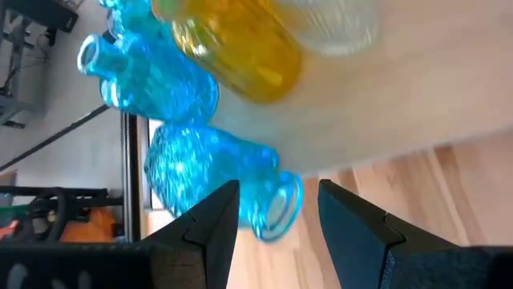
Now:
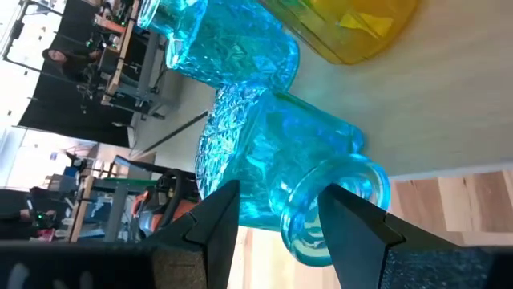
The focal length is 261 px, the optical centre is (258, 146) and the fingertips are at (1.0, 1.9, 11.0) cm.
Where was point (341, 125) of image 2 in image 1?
[263, 150]
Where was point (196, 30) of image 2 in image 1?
[142, 81]
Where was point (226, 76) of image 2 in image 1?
[165, 114]
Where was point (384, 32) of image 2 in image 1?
[279, 83]
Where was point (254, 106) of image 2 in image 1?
[209, 146]
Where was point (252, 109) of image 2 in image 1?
[209, 148]
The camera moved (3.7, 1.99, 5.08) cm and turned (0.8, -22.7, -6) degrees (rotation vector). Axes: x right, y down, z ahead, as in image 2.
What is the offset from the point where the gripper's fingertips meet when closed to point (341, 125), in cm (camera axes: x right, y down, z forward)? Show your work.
Same point in image 1: (263, 150)
Lens distortion: small
Corrected for the turn = (263, 150) rotated by (-0.8, 22.7, 6) degrees = (372, 161)
Parallax in y = 161 - 125 = 36 px
Pixels from centre = 161 - 146 = 15 px
Depth = (focal length * move down - pixels from centre * move ahead) / parallax = (261 * 1.99 - 15 * 5.08) / 36 = (519.39 - 76.2) / 36 = 443.19 / 36 = 12.3 cm
Right of the camera = (x - centre x) * depth / focal length = (341 - 258) * 12.3 / 261 = 3.9 cm
Down from the camera = (y - centre y) * depth / focal length = (125 - 146) * 12.3 / 261 = -1.0 cm
From the fingertips = (right, down, depth) - fingertips = (3.9, -1.0, 12.3) - (1.0, 1.9, 11.0) = (2.9, -2.9, 1.3) cm
Between the fingers? no
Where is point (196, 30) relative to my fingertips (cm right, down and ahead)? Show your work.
Same point in image 1: (142, 81)
Lens distortion: small
Corrected for the turn = (142, 81) rotated by (-0.8, 22.7, 6) degrees = (259, 84)
Parallax in x = 259 - 196 = 63 px
Pixels from centre = 259 - 258 = 1 px
Depth = (focal length * move right - pixels from centre * move ahead) / parallax = (261 * 3.7 - 1 * 5.08) / 63 = (965.7 - 5.08) / 63 = 960.62 / 63 = 15.2 cm
Right of the camera = (x - centre x) * depth / focal length = (196 - 258) * 15.2 / 261 = -3.6 cm
Down from the camera = (y - centre y) * depth / focal length = (30 - 146) * 15.2 / 261 = -6.8 cm
From the fingertips = (right, down, depth) - fingertips = (-3.6, -6.8, 15.2) - (1.0, 1.9, 11.0) = (-4.6, -8.7, 4.2) cm
Between the fingers? no
